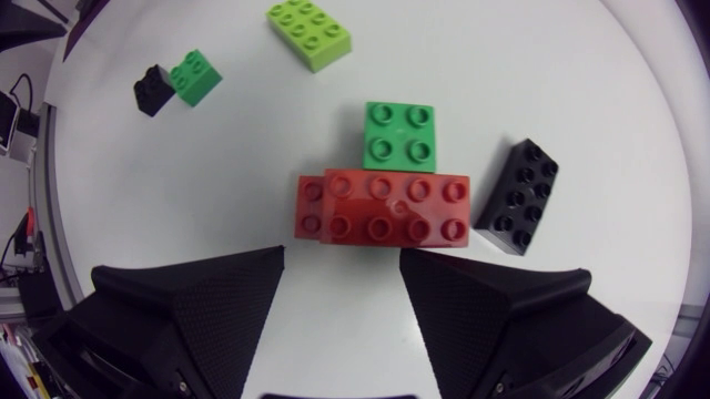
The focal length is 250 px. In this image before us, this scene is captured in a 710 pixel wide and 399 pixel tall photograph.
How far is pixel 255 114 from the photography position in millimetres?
153

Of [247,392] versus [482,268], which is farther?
[247,392]

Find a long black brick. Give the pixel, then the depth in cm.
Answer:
(516, 198), 11.5 cm

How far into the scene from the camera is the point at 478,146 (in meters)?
0.141

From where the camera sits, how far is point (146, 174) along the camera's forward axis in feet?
0.504

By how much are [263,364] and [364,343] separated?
6.9cm

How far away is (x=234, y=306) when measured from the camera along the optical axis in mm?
67

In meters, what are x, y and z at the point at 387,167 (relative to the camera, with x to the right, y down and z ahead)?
(0.017, -0.008, 0.104)

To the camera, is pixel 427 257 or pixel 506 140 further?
pixel 506 140

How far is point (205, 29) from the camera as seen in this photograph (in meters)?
0.172

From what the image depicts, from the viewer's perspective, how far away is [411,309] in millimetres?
130

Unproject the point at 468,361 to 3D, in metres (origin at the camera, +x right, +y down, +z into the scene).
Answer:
(0.034, 0.048, 0.051)

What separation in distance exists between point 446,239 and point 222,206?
0.129 metres

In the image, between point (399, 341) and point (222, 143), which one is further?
point (222, 143)

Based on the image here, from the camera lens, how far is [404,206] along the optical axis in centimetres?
10.1

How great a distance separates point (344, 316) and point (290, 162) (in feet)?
0.313

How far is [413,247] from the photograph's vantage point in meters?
0.101

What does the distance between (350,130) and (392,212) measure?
0.215 ft
